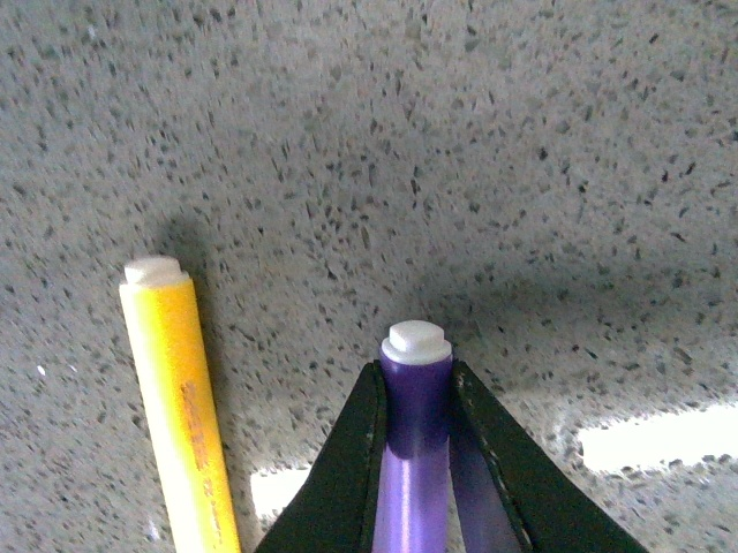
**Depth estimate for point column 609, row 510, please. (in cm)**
10.5

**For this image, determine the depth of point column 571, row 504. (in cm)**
6.1

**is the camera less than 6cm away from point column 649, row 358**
Nope.

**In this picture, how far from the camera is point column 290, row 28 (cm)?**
9.5

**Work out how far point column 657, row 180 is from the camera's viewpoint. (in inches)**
3.5

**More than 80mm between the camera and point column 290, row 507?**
Nope.

